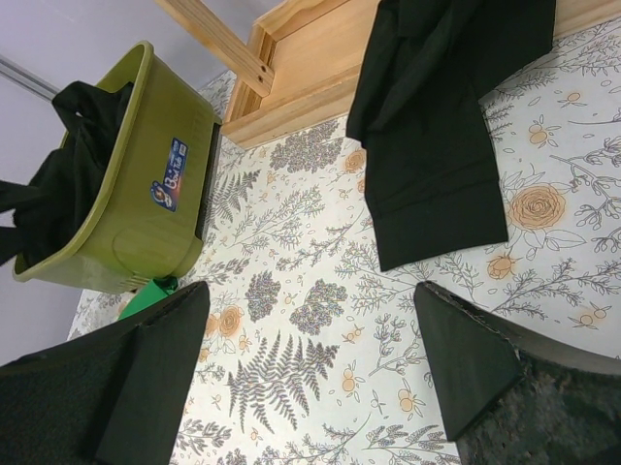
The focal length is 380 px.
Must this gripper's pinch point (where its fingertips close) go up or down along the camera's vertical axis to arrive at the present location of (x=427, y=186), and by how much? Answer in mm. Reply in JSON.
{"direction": "up", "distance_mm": 67}

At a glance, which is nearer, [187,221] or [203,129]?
[187,221]

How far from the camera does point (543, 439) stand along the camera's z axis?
67 mm

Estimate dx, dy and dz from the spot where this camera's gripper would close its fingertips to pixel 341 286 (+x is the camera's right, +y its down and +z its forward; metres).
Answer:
(0.029, 0.033, 0.245)

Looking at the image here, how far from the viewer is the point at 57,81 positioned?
2.838ft

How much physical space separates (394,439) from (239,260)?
29.9 cm

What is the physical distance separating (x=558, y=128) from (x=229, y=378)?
1.373 ft

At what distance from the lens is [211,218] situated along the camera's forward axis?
59.7cm

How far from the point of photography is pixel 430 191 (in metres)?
0.36

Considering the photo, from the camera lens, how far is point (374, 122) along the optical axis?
0.39m

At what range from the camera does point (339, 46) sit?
548mm

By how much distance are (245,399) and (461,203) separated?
0.998ft

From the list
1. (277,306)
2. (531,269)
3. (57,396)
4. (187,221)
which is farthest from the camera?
(187,221)

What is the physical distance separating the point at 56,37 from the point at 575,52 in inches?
35.16

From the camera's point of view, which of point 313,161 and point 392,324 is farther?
point 313,161

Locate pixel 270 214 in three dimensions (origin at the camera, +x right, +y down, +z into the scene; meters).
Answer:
(-0.059, -0.030, 0.510)

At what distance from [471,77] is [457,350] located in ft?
1.04

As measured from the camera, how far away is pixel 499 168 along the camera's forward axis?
33.5cm

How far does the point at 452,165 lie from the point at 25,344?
86.4 centimetres

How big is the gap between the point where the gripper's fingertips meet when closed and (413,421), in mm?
214

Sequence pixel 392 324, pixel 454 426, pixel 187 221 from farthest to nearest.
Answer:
pixel 187 221, pixel 392 324, pixel 454 426

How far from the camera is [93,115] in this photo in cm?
58.8

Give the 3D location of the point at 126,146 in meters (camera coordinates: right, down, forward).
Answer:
(-0.244, -0.118, 0.491)

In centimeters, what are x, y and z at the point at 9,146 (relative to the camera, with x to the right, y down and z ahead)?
(-65.2, -19.3, 80.2)

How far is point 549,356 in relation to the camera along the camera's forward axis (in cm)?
7.2

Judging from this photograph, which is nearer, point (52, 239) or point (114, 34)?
point (52, 239)

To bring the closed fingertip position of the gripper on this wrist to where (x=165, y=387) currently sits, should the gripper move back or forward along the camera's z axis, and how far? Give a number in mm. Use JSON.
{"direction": "back", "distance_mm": 45}
